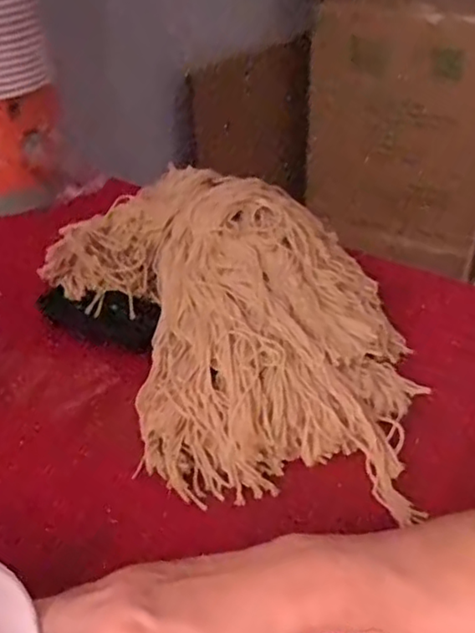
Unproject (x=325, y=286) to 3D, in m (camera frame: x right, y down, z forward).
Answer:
(0.070, -0.024, 0.504)

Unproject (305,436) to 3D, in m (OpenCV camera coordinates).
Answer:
(0.045, 0.080, 0.417)

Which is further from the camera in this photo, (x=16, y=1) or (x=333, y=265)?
(x=16, y=1)

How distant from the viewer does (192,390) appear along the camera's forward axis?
43.3 cm

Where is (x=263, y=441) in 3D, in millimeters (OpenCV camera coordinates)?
(16, 79, 399)

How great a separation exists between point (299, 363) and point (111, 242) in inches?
9.32

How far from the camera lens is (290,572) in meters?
0.284

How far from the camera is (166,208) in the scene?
57.1 cm

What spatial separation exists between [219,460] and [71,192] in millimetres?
491

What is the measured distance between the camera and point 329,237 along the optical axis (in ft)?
1.888

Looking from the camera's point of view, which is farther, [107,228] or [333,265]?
[107,228]

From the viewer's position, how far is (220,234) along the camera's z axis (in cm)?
51.2

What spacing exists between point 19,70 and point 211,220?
12.83 inches

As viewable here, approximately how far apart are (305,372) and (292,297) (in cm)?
7.7

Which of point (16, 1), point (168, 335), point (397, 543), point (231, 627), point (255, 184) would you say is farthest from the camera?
point (16, 1)

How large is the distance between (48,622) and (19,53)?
58.9 centimetres

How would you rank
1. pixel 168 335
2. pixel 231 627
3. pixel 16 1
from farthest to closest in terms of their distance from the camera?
pixel 16 1 → pixel 168 335 → pixel 231 627

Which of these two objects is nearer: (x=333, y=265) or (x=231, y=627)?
(x=231, y=627)

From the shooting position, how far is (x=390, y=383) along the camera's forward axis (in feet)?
1.538

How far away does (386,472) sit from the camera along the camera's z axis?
0.416 metres

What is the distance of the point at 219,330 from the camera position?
45.7 centimetres

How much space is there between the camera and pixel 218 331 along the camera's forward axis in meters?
0.457

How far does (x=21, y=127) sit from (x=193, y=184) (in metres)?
0.248
